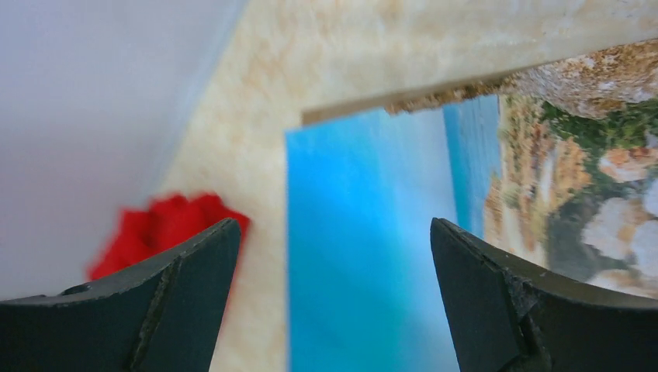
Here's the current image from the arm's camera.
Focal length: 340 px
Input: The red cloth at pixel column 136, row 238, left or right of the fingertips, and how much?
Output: Roughly 9.9 in left.
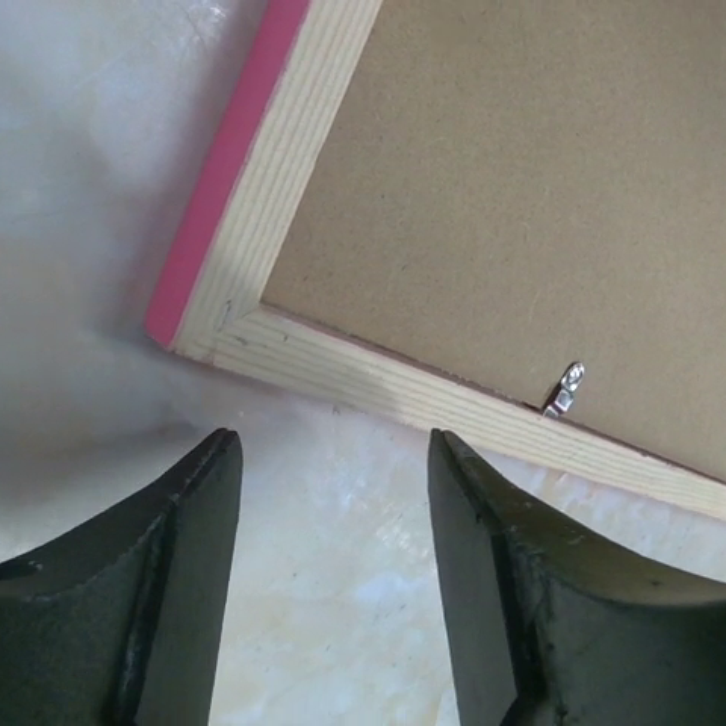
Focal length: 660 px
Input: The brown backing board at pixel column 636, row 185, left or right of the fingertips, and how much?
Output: Roughly 3.7 in right.
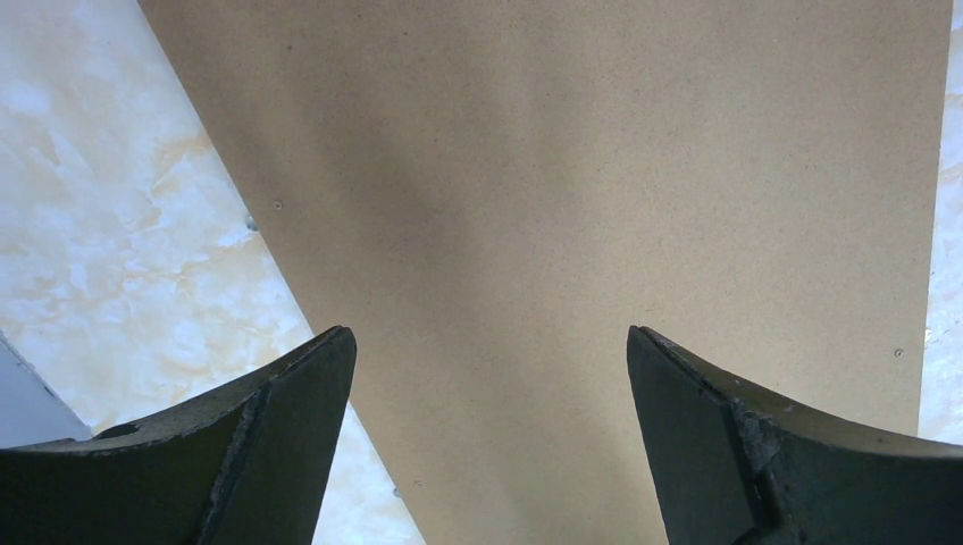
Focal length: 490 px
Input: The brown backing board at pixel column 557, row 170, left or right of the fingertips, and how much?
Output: Roughly 1.2 in right.
